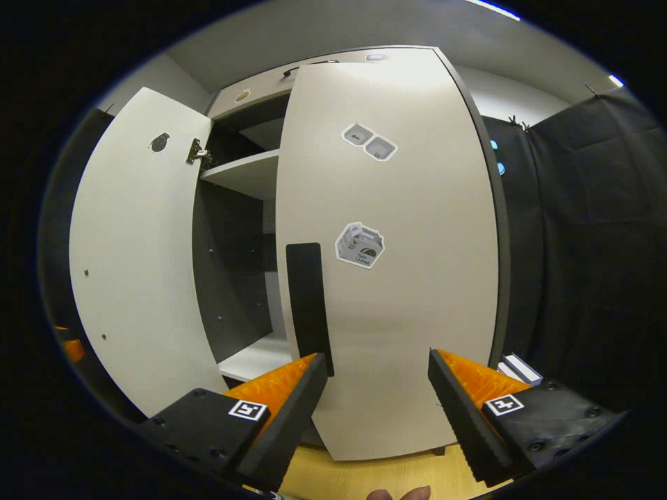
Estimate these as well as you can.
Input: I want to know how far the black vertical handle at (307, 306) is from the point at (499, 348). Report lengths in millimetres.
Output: ~262 millimetres
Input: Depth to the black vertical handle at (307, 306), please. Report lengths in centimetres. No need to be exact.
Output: ~26 centimetres
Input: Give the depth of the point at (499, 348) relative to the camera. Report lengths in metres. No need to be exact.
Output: ~0.20 metres
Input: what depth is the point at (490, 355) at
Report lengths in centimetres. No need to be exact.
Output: ~21 centimetres
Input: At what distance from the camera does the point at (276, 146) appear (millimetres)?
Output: ~570 millimetres
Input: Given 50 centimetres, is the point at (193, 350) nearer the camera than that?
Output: yes
